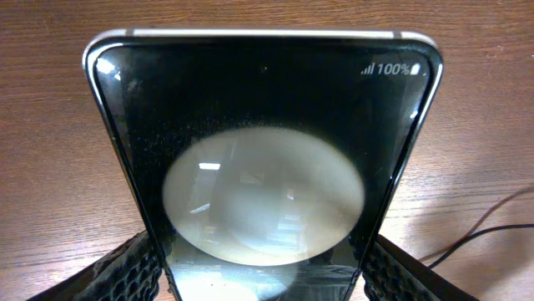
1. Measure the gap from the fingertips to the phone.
5.2cm
